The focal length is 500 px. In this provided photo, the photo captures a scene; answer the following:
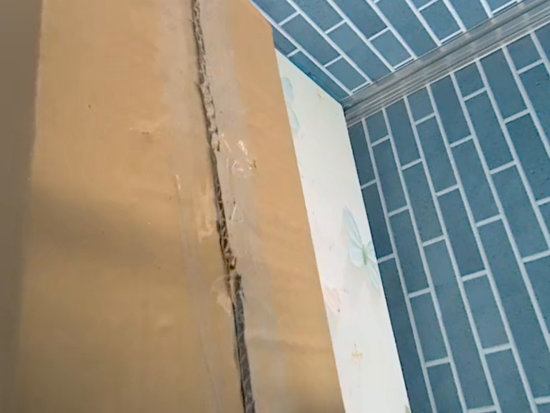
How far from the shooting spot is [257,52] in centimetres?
24.6

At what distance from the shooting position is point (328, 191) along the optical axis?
690mm

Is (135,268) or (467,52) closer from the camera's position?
(135,268)

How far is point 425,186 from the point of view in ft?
2.647

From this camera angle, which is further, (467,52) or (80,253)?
(467,52)

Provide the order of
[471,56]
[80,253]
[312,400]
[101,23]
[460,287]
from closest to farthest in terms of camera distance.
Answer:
[80,253], [101,23], [312,400], [460,287], [471,56]

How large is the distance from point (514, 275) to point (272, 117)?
0.575 metres

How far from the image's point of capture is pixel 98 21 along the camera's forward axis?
164mm

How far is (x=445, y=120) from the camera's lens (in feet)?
2.665

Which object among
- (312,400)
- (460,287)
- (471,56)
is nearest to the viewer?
(312,400)

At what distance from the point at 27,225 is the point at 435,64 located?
810mm

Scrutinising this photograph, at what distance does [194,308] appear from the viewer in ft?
0.514

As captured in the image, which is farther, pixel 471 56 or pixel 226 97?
pixel 471 56

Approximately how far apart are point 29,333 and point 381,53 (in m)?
0.784

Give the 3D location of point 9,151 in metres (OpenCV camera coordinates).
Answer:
(-0.077, -0.015, 0.140)

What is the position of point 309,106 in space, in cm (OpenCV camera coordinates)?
(4.9, -13.8, 73.5)

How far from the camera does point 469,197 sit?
75.9 centimetres

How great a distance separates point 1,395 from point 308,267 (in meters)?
0.131

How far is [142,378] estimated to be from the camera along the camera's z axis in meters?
0.134

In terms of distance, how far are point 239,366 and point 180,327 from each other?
0.089 feet

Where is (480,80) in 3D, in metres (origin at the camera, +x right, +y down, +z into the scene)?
(0.324, -0.187, 0.792)

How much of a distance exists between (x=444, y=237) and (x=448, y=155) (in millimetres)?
121

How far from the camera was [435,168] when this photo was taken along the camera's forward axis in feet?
2.636
